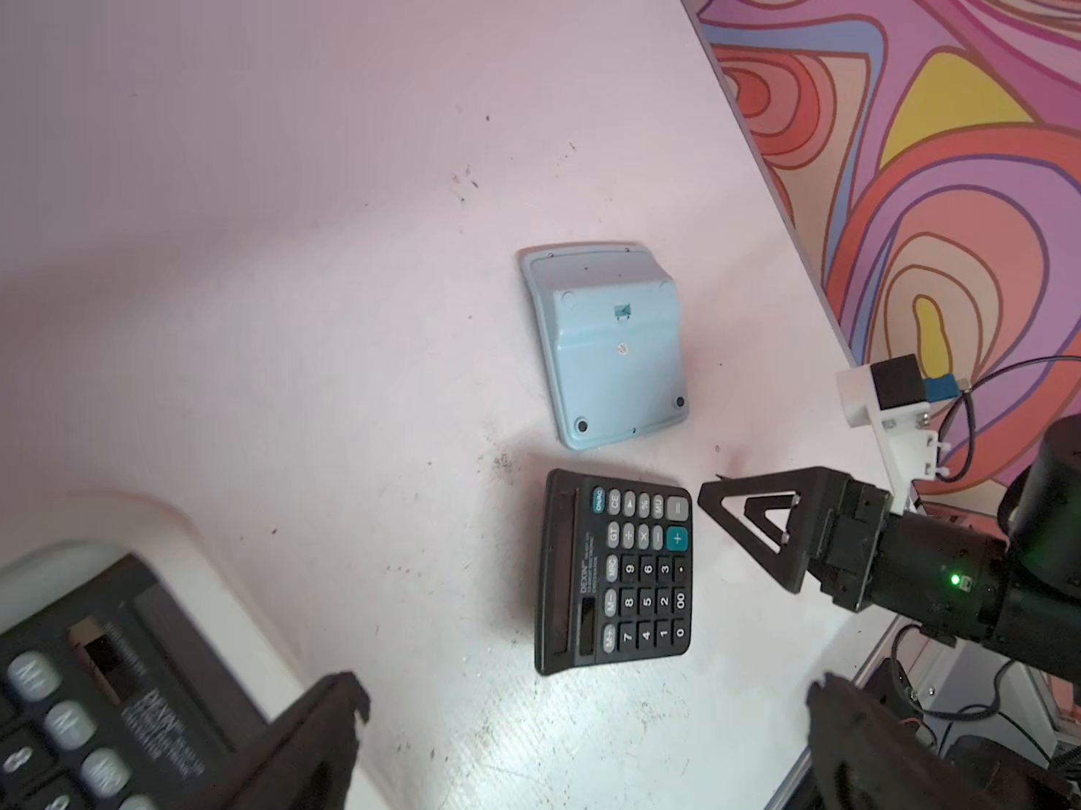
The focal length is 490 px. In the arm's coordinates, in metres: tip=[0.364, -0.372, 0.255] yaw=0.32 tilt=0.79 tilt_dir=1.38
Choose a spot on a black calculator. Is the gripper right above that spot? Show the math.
Black calculator: at (618, 525)
Going straight down, the gripper lands at: (412, 588)
Error right in the picture ≈ 0.136 m
Error up in the picture ≈ 0.037 m
Picture right, in the arm's axes = (cos(yaw), sin(yaw)) = (cos(0.32), sin(0.32)) = (0.949, 0.315)
Picture up, in the arm's axes = (-sin(yaw), cos(yaw)) = (-0.315, 0.949)
Move = error right * picture right + error up * picture up = 0.136 * (0.949, 0.315) + 0.037 * (-0.315, 0.949) = (0.117, 0.078) m
Target = tip + move = (0.364, -0.372) + (0.117, 0.078) = (0.481, -0.294) m
Length of the move = sqrt(0.117^2 + 0.078^2) = 0.141 m
Lined up (within 0.02 m)? 0.141 >= 0.02, so no
